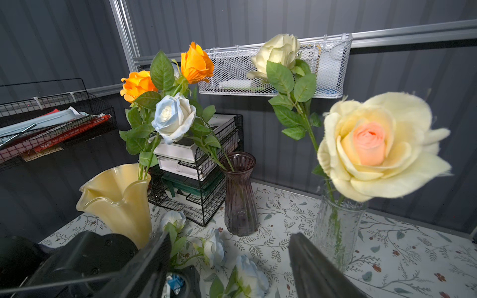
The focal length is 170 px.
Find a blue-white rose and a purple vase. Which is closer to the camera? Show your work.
Blue-white rose: at (174, 115), depth ~ 28.0 cm
Purple vase: at (241, 208), depth ~ 43.8 cm
Comparison: 28.0 < 43.8
Answer: blue-white rose
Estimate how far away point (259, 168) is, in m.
0.696
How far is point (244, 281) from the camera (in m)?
0.343
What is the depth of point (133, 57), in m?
0.735
